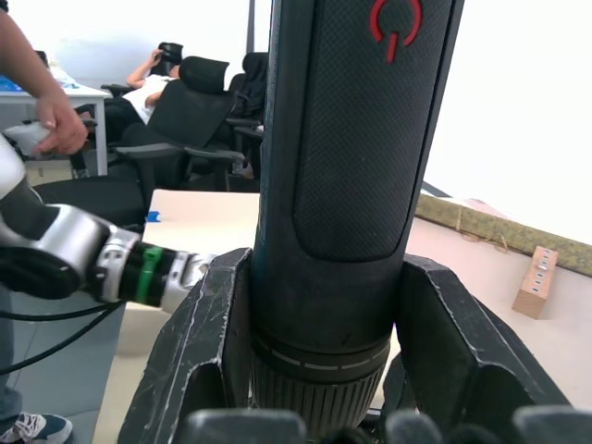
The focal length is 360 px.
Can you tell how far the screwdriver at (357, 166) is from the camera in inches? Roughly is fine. 3 in
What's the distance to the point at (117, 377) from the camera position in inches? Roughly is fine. 12 in
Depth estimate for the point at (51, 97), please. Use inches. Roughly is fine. 24 in
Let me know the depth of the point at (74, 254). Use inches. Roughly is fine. 12 in
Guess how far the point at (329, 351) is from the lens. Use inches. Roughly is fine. 3 in
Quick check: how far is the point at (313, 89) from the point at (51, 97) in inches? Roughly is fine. 28 in
